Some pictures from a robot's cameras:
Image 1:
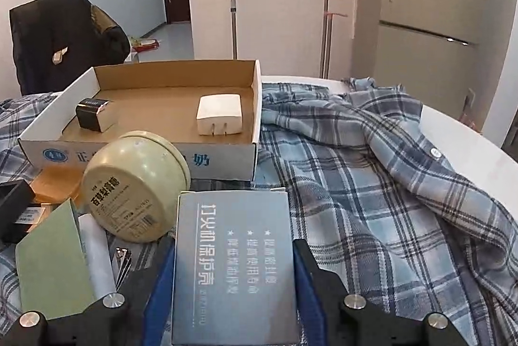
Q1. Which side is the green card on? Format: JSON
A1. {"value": "left"}

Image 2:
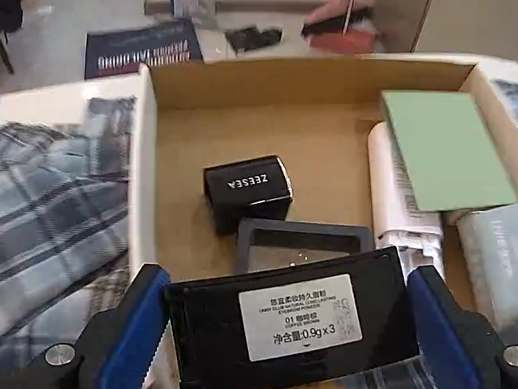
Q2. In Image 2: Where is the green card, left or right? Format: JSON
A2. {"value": "right"}

